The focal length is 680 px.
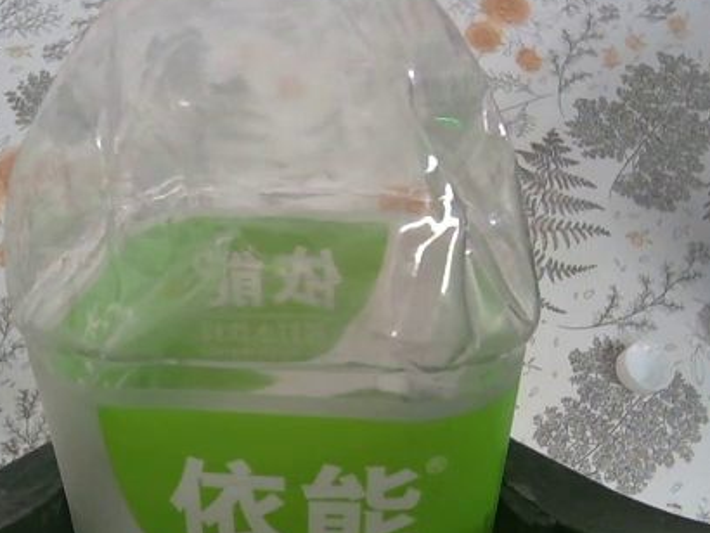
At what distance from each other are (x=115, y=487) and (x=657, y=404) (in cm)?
42.1

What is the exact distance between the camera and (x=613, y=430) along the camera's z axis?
41.7 centimetres

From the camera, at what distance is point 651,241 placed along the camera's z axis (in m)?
0.484

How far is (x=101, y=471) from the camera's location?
71 millimetres

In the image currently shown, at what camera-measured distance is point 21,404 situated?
14.15 inches

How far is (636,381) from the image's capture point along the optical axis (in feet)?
1.393

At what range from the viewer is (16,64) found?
1.506 ft

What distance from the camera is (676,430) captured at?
1.392ft

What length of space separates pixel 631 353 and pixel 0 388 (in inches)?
14.75

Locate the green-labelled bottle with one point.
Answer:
(276, 322)

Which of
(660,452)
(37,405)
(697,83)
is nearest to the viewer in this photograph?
(37,405)

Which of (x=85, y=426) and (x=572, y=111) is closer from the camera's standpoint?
(x=85, y=426)

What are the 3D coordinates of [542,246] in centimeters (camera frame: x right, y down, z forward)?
(12.4, -1.3, 46.6)

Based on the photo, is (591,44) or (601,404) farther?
(591,44)

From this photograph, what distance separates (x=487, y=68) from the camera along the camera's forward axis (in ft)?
1.737

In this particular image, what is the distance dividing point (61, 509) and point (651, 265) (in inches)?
18.14

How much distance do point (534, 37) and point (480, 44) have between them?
1.80 inches

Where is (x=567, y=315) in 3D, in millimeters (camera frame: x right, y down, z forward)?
(134, 32, 446)
